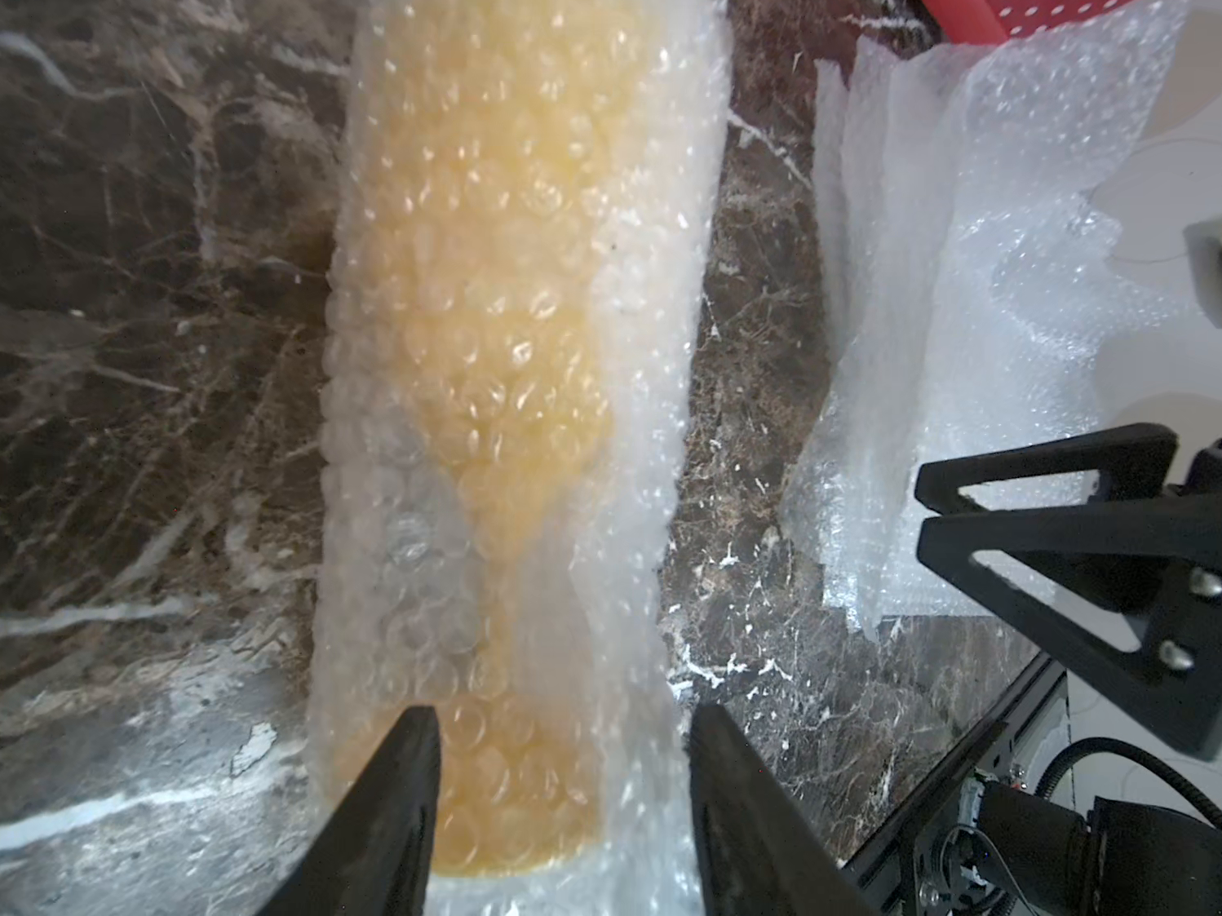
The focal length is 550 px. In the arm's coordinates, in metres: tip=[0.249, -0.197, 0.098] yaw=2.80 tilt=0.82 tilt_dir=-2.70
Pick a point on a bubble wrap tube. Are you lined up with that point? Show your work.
Bubble wrap tube: at (544, 54)
Going straight down, the gripper lands at: (383, 621)
Offset right in the image ≈ 0.002 m
Offset up in the image ≈ 0.122 m
Image right, in the arm's axes = (cos(yaw), sin(yaw)) = (cos(2.80), sin(2.80)) = (-0.942, 0.335)
Image up, in the arm's axes = (-sin(yaw), cos(yaw)) = (-0.335, -0.942)
Move = offset right × image right + offset up × image up = 0.002 × (-0.942, 0.335) + 0.122 × (-0.335, -0.942) = (-0.043, -0.114) m
Target = tip + move = (0.249, -0.197) + (-0.043, -0.114) = (0.206, -0.311) m
Distance to move = √((-0.043)² + (-0.114)²) = 0.122 m
Lined up (within 0.02 m)? 0.122 ≥ 0.02, so no
